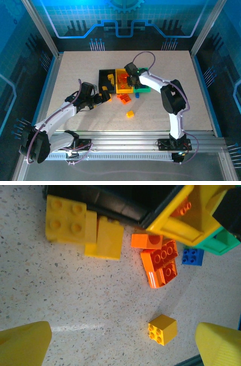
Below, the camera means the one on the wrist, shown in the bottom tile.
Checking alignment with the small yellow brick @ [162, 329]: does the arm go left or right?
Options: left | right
right
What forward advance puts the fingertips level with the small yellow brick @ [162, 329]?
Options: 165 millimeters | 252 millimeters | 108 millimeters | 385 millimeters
108 millimeters
